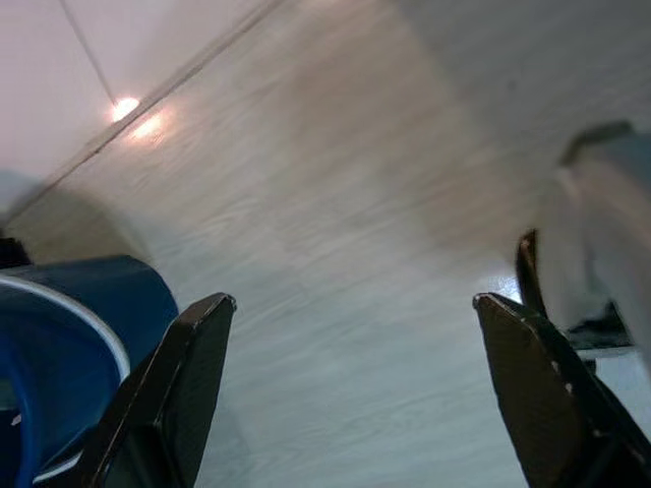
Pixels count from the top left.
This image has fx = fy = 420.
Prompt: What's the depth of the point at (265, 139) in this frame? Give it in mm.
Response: About 627 millimetres.

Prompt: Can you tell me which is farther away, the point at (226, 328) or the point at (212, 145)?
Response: The point at (212, 145).

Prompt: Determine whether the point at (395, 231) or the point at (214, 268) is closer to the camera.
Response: The point at (395, 231).

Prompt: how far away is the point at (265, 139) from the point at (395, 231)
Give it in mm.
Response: About 240 millimetres.

